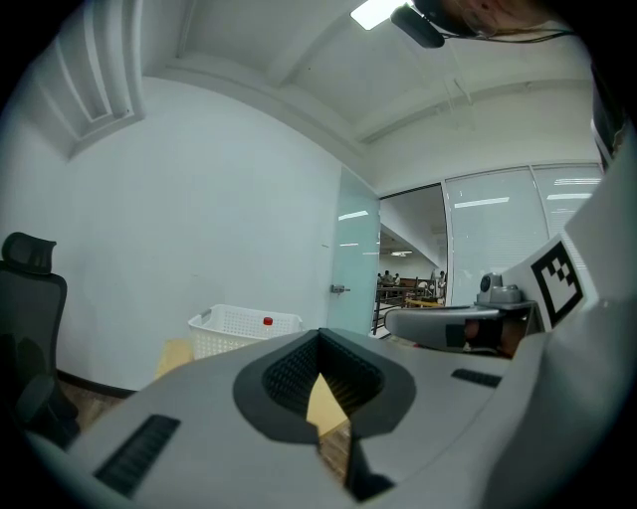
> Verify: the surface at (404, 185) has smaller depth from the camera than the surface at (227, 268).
no
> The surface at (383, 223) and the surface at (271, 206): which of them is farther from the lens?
surface at (383, 223)
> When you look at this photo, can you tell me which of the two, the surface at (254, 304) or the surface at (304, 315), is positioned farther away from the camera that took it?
surface at (304, 315)
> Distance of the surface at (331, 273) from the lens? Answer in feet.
5.1
